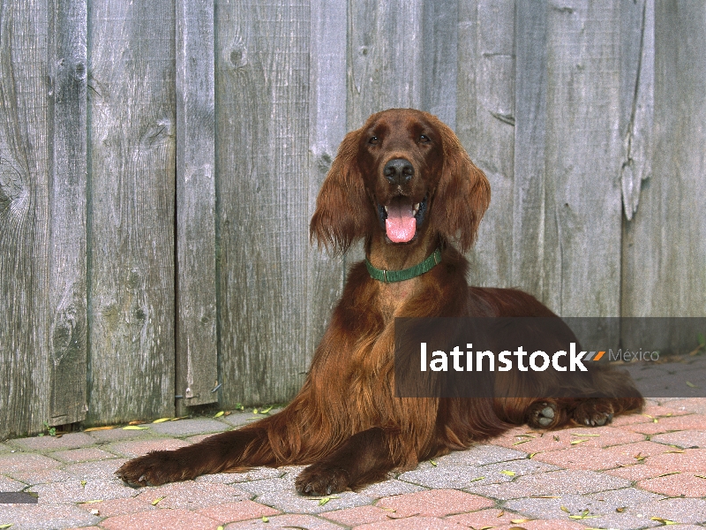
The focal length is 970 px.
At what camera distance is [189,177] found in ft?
13.3

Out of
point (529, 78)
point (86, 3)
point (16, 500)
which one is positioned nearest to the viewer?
point (16, 500)

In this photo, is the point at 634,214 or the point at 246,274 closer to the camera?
the point at 246,274

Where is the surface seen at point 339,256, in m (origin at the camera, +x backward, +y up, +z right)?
(-4.48, 0.04, -0.06)

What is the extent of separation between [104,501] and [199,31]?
6.55ft

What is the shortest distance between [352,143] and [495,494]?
150 cm

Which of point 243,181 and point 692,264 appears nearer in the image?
point 243,181

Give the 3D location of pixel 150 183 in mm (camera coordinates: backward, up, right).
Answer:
(-4010, 337, -837)

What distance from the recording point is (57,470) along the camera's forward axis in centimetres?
336

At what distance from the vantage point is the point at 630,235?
5176mm

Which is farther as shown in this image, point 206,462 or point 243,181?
point 243,181

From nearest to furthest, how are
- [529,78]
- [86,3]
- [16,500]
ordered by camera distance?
[16,500]
[86,3]
[529,78]

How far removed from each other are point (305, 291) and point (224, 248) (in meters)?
0.43

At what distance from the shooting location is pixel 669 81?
5195 millimetres

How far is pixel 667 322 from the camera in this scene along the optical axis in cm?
537

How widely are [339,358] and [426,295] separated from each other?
0.41m

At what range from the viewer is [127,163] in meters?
3.95

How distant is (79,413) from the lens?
392 centimetres

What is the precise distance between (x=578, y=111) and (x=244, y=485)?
110 inches

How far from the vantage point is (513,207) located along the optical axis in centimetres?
485

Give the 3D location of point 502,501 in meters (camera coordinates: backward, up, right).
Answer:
(-3.00, -0.73, 0.46)

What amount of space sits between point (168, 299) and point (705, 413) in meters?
2.37

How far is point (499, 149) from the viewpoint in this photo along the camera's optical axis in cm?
479
